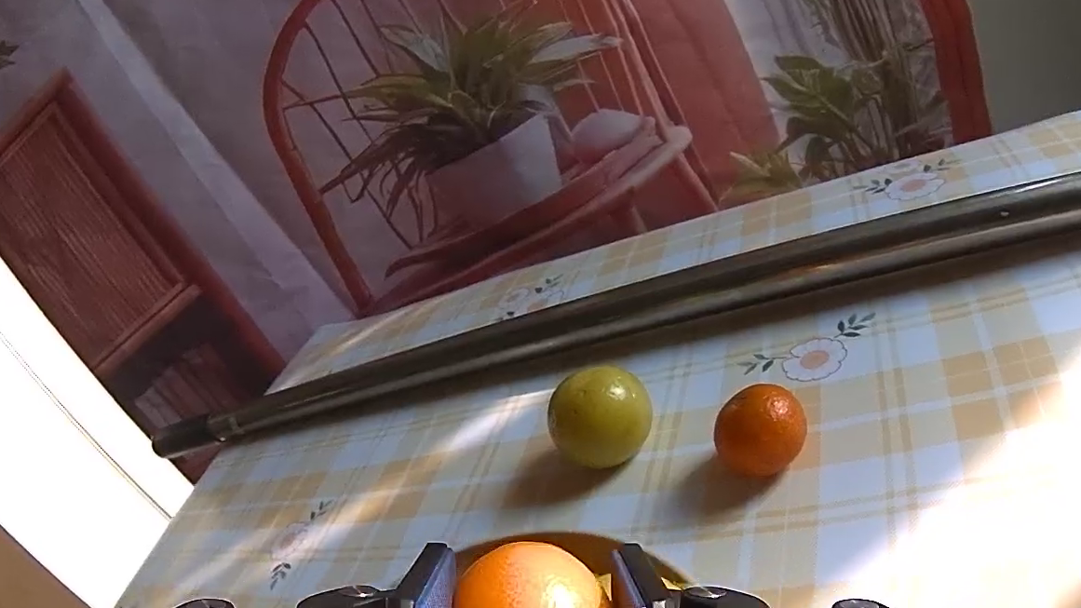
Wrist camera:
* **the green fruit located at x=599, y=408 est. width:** 46 millimetres
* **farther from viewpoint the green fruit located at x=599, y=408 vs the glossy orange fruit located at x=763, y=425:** The green fruit
